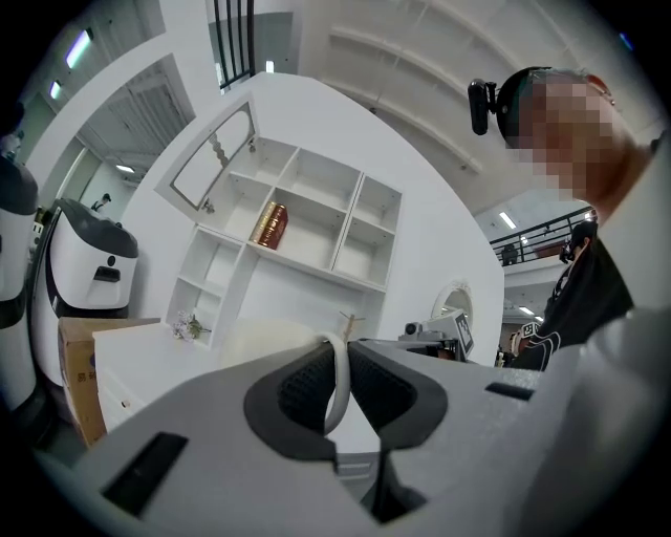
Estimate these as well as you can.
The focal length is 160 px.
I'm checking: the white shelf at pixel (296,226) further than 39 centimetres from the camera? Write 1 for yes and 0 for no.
1

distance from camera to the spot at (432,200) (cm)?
Close to 126 centimetres.

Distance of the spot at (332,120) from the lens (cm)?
Roughly 118 centimetres.

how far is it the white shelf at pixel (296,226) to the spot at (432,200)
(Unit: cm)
Looks like 123 centimetres.

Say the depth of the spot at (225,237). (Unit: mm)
It's about 617 millimetres away.

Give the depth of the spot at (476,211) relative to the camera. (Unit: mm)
That's 3359 millimetres.

